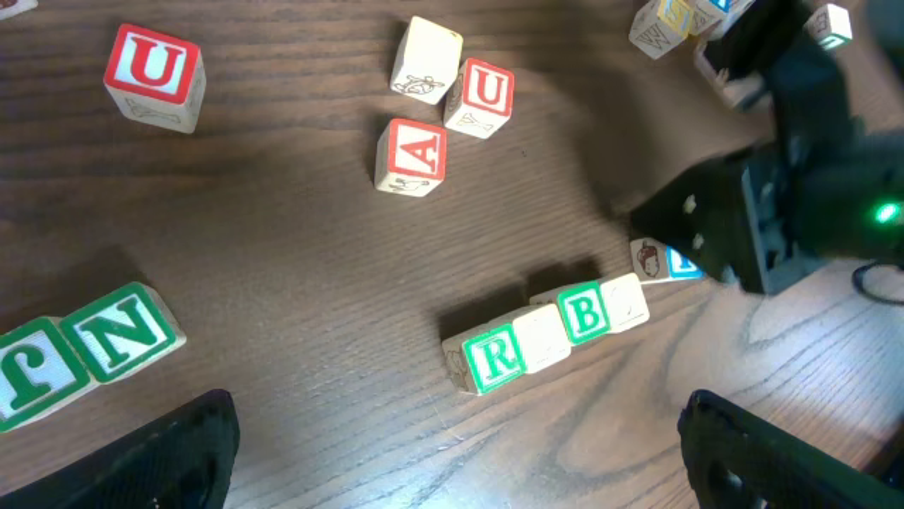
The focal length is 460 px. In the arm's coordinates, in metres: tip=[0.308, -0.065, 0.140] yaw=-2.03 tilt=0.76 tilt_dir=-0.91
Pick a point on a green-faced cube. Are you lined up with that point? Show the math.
Green-faced cube: pixel (120, 332)
Spot straight below the gripper: (337, 380)
Gap right in the image ≈ -0.088 m
Gap up in the image ≈ 0.019 m
Image right, in the arm's axes = (cos(yaw), sin(yaw)) = (cos(-2.03), sin(-2.03)) = (-0.443, -0.896)
Image up, in the arm's axes = (-sin(yaw), cos(yaw)) = (0.896, -0.443)
Move = gap right * image right + gap up * image up = -0.088 * (-0.443, -0.896) + 0.019 * (0.896, -0.443) = (0.056, 0.070) m
Goal = tip + move = (0.308, -0.065) + (0.056, 0.070) = (0.364, 0.005) m
Distance to move = sqrt(0.056^2 + 0.070^2) = 0.090 m
Lined up (within 0.02 m)? 0.090 >= 0.02, so no
